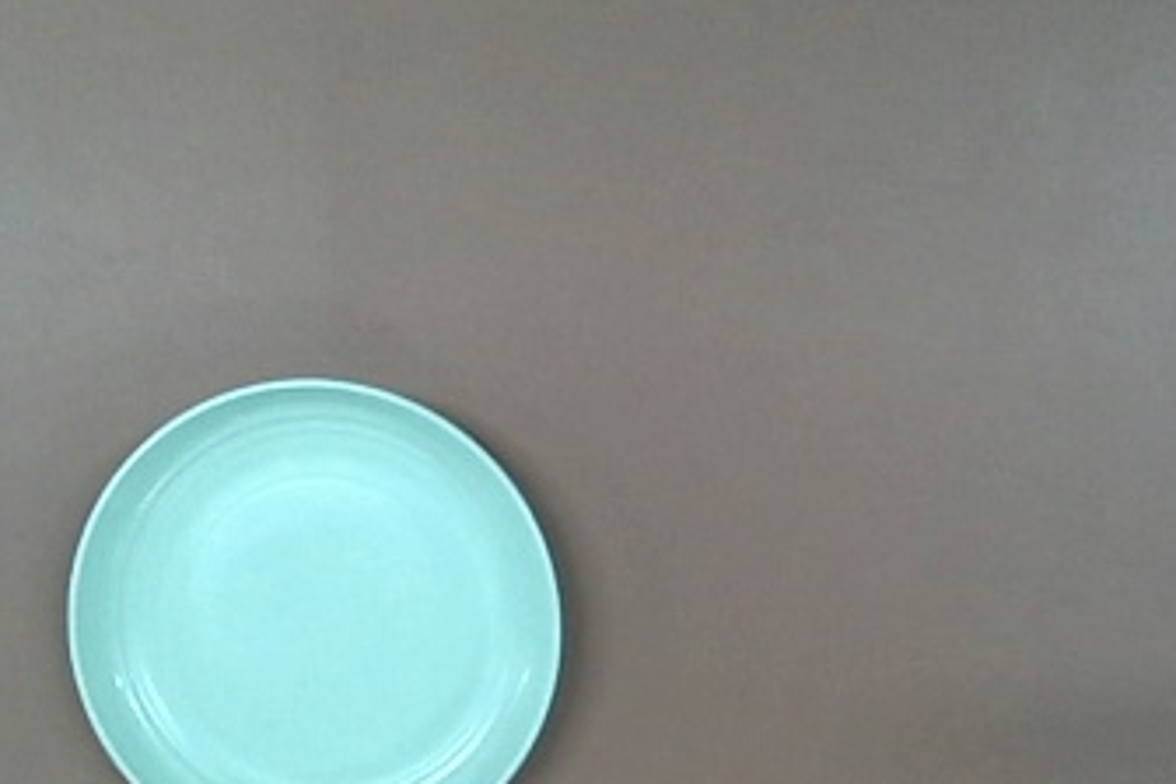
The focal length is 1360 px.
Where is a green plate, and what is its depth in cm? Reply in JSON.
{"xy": [313, 600], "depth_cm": 56.4}
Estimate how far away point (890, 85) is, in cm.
53.3
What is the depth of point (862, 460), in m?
0.553
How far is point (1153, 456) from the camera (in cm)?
54.9
